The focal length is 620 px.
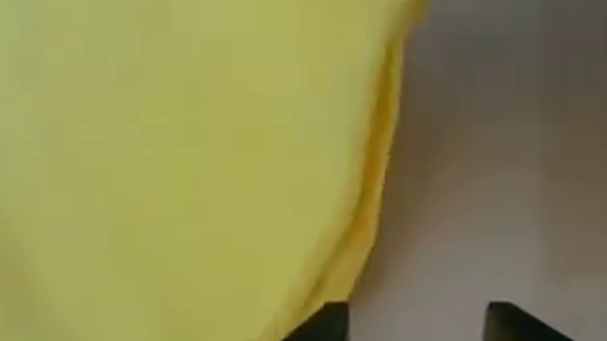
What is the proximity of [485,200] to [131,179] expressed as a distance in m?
0.128

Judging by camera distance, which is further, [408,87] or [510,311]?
[408,87]

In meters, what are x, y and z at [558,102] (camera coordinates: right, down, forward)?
(0.083, -0.022, 0.196)

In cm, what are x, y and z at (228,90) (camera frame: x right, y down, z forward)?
(-2.7, -2.9, 23.6)

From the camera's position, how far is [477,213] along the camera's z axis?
18.5 centimetres

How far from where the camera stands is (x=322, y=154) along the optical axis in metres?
0.207

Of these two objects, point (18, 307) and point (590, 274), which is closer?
point (590, 274)

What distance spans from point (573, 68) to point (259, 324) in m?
0.132

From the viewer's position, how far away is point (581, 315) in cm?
15.8

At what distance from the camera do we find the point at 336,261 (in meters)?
0.186

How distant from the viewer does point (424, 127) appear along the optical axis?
210 millimetres

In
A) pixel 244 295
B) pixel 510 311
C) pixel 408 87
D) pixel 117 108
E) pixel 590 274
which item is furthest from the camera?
pixel 117 108

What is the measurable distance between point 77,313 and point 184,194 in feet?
0.178

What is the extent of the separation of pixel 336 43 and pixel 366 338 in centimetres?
10.5

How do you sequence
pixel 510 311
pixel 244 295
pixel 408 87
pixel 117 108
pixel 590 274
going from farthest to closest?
pixel 117 108
pixel 408 87
pixel 244 295
pixel 590 274
pixel 510 311

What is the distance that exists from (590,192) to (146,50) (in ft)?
0.587

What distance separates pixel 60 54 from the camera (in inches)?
11.16

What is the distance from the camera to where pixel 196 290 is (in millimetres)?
201

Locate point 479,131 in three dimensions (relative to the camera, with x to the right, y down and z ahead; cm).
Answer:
(5.8, -1.3, 20.1)

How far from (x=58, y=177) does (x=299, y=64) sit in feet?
0.344

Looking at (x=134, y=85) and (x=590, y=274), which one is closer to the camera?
(x=590, y=274)

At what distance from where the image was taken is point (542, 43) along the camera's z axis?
212 mm

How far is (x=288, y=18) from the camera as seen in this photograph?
0.782ft
